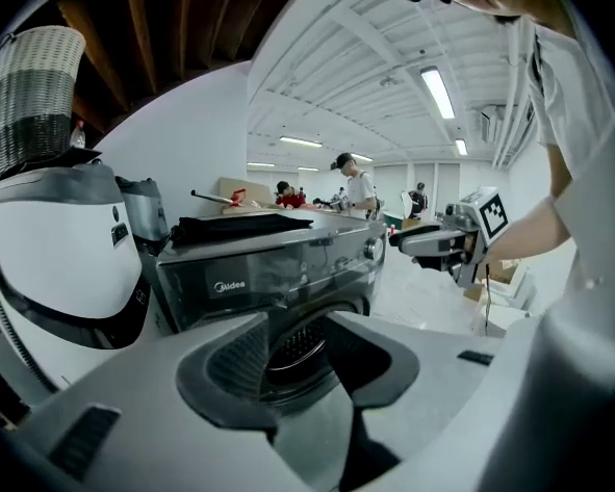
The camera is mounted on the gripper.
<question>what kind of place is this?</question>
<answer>it's a big white indoor workspace with strip lights on the ceiling.</answer>
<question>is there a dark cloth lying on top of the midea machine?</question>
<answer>yes, a black cloth is lying on top of it.</answer>
<question>What distance separates the black cloth located at (241, 226) from the camera in inches? Digits only.</question>
<answer>13.2</answer>
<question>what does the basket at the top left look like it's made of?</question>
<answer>it looks like it's made of woven strands, maybe wicker or rope.</answer>
<question>Report the depth value at the spot at (430, 159). [inches] Digits only.</question>
<answer>170.4</answer>
